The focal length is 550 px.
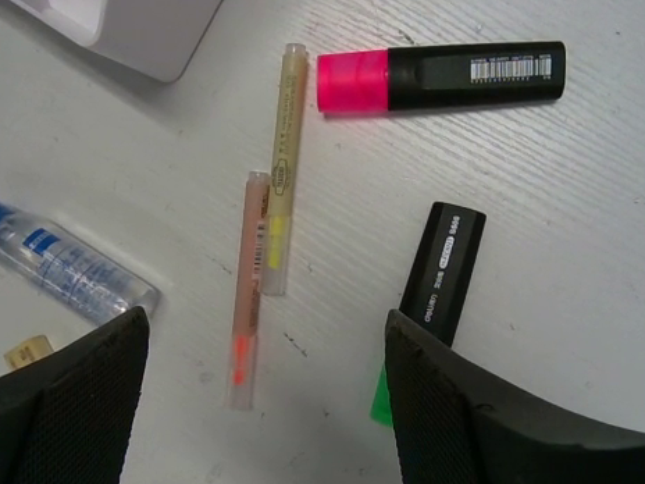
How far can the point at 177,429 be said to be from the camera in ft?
0.939

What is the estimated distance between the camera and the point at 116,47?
0.724 ft

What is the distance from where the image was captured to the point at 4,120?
0.298m

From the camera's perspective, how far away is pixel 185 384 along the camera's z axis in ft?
0.932

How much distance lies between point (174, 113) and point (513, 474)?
25.1 centimetres

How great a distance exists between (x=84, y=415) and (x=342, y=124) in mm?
193

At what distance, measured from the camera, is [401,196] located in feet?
0.847

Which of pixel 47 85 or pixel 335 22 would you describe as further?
pixel 47 85

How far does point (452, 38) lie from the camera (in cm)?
25.1

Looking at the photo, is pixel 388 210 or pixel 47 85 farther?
pixel 47 85

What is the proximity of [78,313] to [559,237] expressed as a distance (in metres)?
0.235

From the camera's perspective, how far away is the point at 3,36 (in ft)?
0.971

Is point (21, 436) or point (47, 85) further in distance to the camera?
point (47, 85)

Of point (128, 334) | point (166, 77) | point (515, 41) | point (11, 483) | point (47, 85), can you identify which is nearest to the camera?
point (11, 483)

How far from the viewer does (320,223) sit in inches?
10.48

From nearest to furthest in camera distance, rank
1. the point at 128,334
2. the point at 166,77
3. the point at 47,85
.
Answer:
the point at 128,334 → the point at 166,77 → the point at 47,85

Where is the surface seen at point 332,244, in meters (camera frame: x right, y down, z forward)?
(0.005, 0.001, 0.265)

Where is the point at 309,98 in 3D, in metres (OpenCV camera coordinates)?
(-0.007, -0.069, 0.264)

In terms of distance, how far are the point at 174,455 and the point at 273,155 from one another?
16.9 cm

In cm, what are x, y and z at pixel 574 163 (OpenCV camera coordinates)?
(10.9, -3.4, 24.3)

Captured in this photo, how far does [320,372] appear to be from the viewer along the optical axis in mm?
269

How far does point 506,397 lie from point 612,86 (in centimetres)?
19.7

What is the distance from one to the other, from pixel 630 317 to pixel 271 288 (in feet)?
0.527
